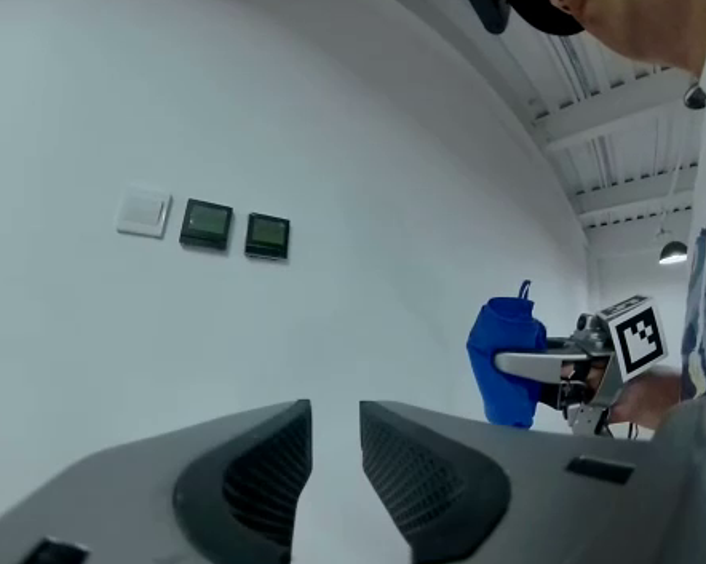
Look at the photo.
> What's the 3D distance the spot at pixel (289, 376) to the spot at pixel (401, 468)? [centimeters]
Around 42.8 centimeters, point to point.
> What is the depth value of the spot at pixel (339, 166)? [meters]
Somewhere near 0.589 meters.
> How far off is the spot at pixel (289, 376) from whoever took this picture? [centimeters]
That's 46.2 centimeters.
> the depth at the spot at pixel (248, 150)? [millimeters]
I'd estimate 466 millimeters.
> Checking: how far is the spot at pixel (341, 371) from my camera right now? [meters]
Estimated at 0.522 meters.
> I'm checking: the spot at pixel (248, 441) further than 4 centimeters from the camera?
Yes.
